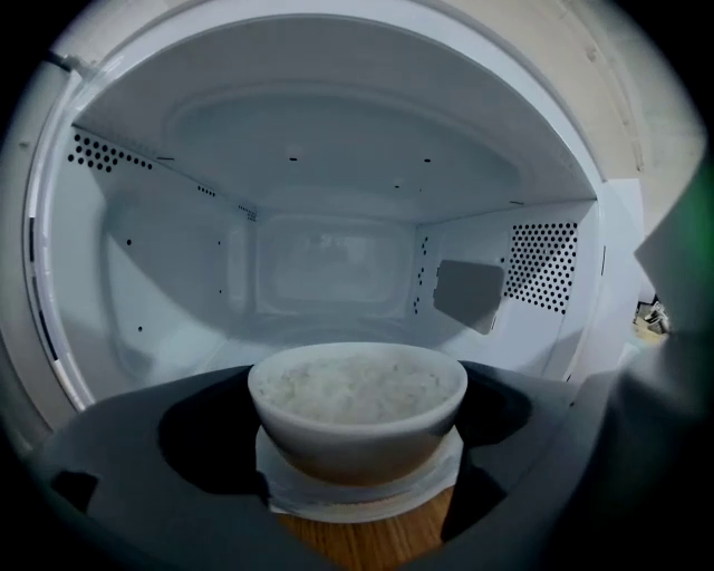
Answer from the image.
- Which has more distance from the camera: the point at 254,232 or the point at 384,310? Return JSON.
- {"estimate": "point at 384,310"}
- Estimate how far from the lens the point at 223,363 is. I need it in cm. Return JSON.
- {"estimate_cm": 13.1}
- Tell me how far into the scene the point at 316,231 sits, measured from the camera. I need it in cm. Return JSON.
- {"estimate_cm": 26.6}
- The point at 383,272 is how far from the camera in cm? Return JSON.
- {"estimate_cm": 29.7}
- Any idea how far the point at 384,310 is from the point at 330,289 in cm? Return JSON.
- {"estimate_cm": 10.5}
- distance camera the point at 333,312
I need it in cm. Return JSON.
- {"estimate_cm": 29.3}
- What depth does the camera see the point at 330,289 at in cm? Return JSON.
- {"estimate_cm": 28.9}
